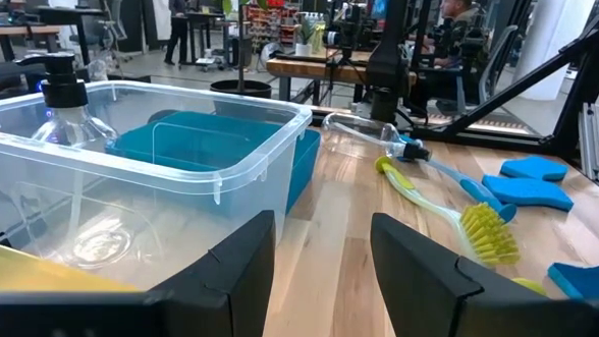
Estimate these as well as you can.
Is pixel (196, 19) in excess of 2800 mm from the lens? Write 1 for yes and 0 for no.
1
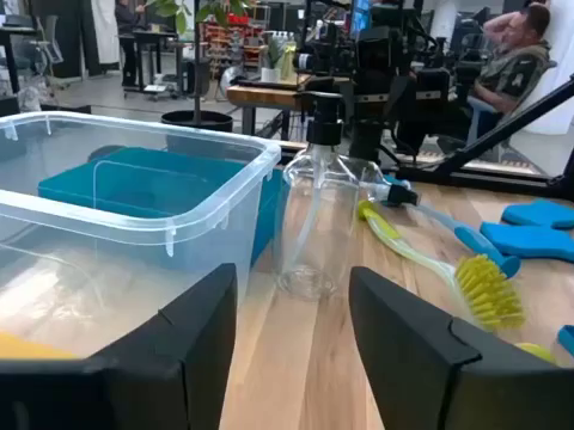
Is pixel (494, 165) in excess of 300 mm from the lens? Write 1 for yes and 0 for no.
1
